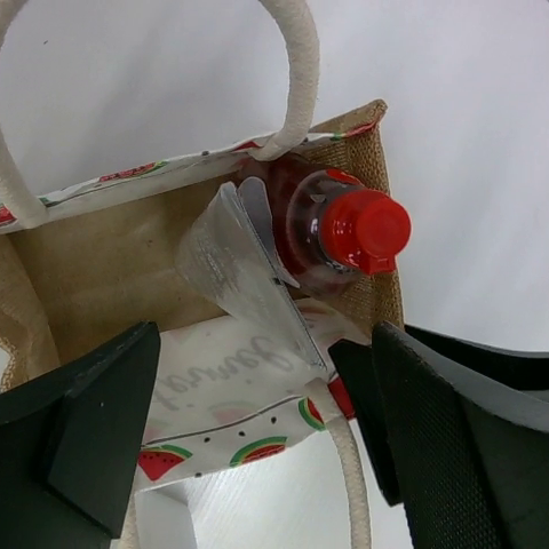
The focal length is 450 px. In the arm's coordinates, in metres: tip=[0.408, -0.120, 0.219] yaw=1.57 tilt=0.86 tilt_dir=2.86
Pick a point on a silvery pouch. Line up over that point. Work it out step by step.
Silvery pouch: at (236, 272)
Where the gripper would land: (227, 311)
Gap right in the picture ≈ 0.000 m
Gap up in the picture ≈ 0.018 m
Picture right, in the arm's axes = (cos(yaw), sin(yaw)) = (cos(1.57), sin(1.57)) = (0.001, 1.000)
Picture up, in the arm's axes = (-sin(yaw), cos(yaw)) = (-1.000, 0.001)
Move = gap right · picture right + gap up · picture up = 0.000 · (0.001, 1.000) + 0.018 · (-1.000, 0.001) = (-0.018, 0.000) m
Target = tip + move = (0.408, -0.120) + (-0.018, 0.000) = (0.390, -0.120) m
Distance to move = √((-0.018)² + 0.000²) = 0.018 m
Lined up to begin with (within 0.02 m)? 0.018 < 0.02, so yes
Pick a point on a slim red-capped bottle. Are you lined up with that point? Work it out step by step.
Slim red-capped bottle: at (350, 233)
Where the gripper would land: (227, 311)
Gap right in the picture ≈ 0.033 m
Gap up in the picture ≈ 0.033 m
Picture right, in the arm's axes = (cos(yaw), sin(yaw)) = (cos(1.57), sin(1.57)) = (0.001, 1.000)
Picture up, in the arm's axes = (-sin(yaw), cos(yaw)) = (-1.000, 0.001)
Move = gap right · picture right + gap up · picture up = 0.033 · (0.001, 1.000) + 0.033 · (-1.000, 0.001) = (-0.033, 0.033) m
Target = tip + move = (0.408, -0.120) + (-0.033, 0.033) = (0.375, -0.087) m
Distance to move = √((-0.033)² + 0.033²) = 0.047 m
Lined up (within 0.02 m)? 0.047 ≥ 0.02, so no
